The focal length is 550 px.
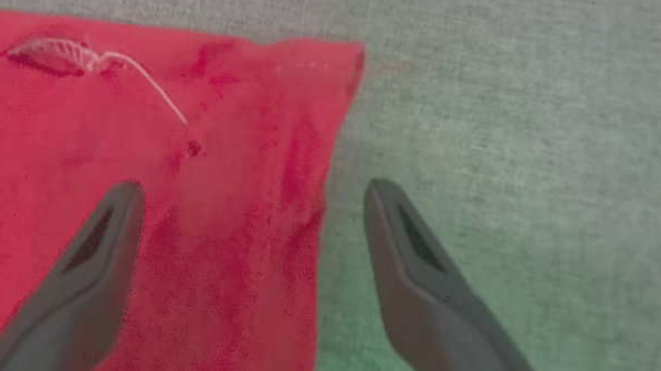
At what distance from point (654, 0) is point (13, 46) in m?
0.16

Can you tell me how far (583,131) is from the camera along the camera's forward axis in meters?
0.13

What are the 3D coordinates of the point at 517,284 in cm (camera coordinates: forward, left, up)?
(12.5, -3.8, -2.0)

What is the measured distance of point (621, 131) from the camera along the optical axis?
132mm

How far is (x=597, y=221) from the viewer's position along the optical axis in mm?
129

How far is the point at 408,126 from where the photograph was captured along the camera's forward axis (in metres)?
0.13

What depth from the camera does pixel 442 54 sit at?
0.13 meters

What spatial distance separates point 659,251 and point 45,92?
141 millimetres

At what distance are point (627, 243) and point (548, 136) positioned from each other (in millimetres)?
27

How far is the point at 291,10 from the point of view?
0.13 metres

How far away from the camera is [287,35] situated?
12.8cm

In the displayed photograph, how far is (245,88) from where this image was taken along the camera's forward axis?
0.12m

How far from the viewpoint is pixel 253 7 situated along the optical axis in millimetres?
130

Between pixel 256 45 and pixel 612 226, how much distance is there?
8.7 centimetres

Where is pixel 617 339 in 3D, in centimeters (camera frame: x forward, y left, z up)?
(12.6, -5.7, -3.1)

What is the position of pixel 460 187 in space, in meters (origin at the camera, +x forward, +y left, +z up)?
(0.127, -0.028, 0.000)
